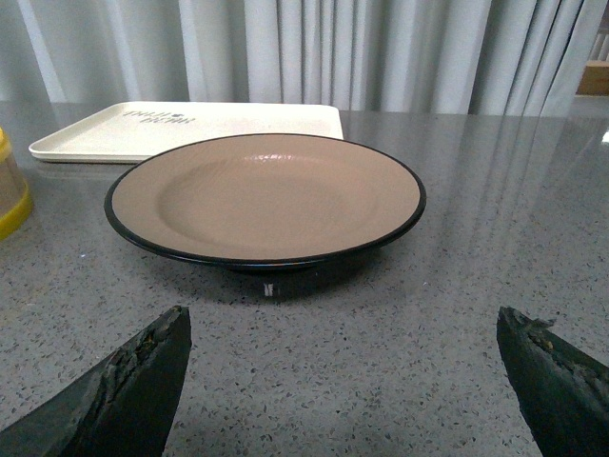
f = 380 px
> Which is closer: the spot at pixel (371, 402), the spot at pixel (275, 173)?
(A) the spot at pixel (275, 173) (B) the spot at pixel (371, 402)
B
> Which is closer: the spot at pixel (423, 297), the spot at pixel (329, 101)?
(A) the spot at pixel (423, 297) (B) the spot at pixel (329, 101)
A
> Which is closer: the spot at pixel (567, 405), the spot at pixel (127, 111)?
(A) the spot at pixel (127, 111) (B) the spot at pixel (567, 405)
B
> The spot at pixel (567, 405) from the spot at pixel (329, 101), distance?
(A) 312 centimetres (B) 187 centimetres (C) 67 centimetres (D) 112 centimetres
C
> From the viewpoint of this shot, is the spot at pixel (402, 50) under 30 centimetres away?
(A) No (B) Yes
A
